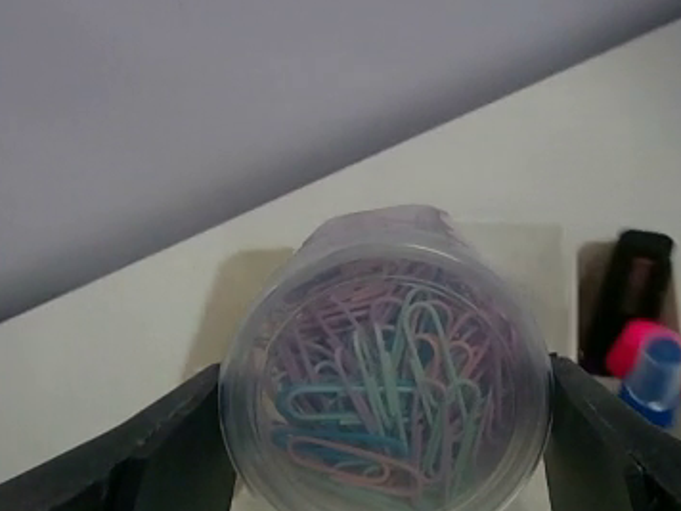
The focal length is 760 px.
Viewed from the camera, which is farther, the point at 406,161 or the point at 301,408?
the point at 406,161

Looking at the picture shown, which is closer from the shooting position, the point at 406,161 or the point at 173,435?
the point at 173,435

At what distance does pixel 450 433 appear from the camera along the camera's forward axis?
13.3 cm

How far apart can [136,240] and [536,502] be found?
355mm

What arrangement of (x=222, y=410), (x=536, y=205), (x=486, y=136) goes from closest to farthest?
(x=222, y=410)
(x=536, y=205)
(x=486, y=136)

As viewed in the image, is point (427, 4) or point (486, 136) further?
point (486, 136)

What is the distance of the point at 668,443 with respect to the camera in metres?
0.095

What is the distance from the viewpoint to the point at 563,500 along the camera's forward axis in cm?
12.4

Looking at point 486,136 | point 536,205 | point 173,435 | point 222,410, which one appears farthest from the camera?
point 486,136

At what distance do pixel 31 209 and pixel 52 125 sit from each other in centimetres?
7.6

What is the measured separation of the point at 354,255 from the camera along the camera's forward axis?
140 mm

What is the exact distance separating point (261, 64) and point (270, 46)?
0.014 meters

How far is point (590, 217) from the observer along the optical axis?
0.482 metres

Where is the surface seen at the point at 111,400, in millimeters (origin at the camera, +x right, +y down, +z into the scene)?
(-146, 94, 501)

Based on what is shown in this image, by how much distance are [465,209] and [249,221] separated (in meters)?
0.155

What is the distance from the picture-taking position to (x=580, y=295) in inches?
12.67

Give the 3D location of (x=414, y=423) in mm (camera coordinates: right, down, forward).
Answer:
(13, 30, 133)

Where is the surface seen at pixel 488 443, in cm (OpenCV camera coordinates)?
(2.7, 3.4, 13.4)

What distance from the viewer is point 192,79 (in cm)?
49.2

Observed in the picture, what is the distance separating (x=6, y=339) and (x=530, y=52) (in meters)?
0.430

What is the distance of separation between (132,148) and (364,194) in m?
0.158

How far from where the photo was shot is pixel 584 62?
1.819 ft

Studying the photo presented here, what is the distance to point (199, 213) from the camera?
1.924 ft
